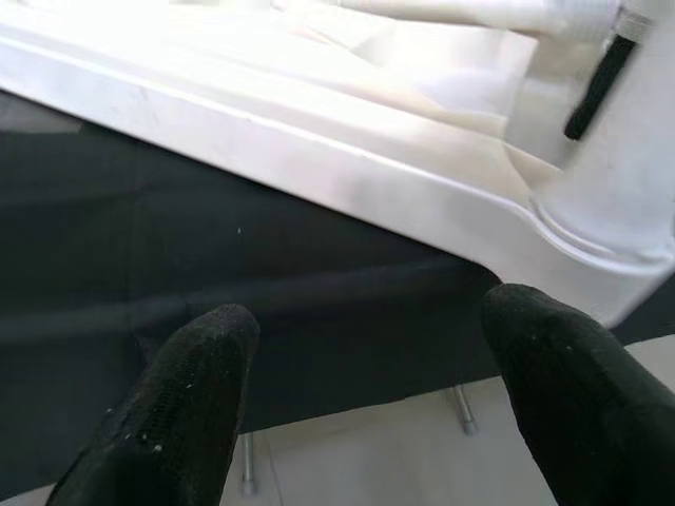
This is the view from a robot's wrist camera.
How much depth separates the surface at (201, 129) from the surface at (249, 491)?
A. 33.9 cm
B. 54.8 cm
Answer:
B
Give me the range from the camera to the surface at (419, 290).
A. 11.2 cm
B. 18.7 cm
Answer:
B
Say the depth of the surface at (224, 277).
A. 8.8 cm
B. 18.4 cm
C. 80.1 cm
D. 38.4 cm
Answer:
B
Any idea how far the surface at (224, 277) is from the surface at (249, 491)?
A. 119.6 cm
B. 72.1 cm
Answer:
B
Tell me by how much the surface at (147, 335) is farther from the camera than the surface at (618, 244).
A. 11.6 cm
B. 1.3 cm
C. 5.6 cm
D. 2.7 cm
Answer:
D
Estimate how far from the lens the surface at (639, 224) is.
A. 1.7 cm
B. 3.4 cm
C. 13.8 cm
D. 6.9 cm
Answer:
C
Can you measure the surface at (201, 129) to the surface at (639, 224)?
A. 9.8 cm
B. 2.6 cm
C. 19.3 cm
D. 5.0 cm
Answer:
C
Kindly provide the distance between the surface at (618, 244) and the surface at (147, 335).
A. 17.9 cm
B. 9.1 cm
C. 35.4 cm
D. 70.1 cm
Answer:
A
